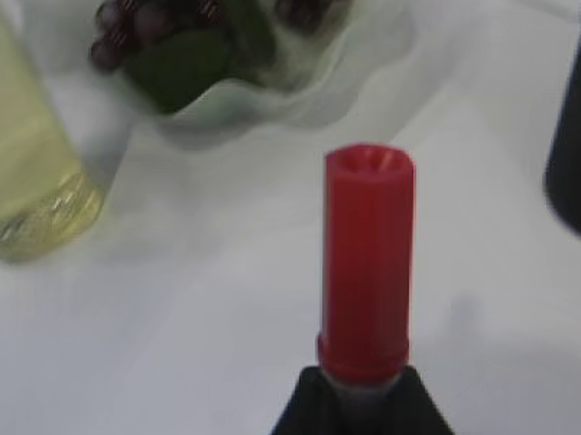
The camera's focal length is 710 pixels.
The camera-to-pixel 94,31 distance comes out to 0.442 metres.
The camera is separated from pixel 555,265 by 0.324 metres.
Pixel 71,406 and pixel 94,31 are 0.228 metres apart.
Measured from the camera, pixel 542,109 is 0.383 metres away.
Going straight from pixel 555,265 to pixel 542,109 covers 0.102 metres.
